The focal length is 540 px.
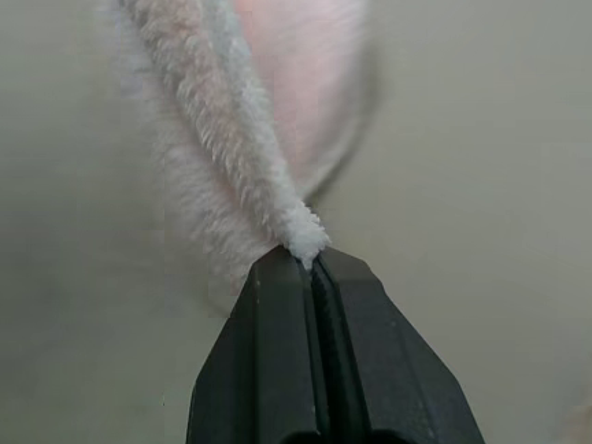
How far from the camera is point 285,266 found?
0.286 feet

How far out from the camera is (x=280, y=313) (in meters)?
0.074

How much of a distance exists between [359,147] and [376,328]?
0.471ft

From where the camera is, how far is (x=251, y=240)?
13.1 cm

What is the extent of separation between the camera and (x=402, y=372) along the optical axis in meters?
0.068

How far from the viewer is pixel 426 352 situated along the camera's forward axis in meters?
0.072

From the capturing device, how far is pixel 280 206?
0.324 feet

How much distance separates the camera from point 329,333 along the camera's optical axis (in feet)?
0.242

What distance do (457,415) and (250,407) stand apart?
0.024m

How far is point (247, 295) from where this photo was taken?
80 millimetres

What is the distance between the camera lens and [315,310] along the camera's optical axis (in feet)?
0.268

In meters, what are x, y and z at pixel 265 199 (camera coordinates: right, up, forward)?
(-0.006, 0.004, 0.105)

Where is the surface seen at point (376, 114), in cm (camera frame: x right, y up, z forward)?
(3.2, 4.4, 22.1)

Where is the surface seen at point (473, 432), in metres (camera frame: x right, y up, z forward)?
(0.020, -0.024, 0.064)
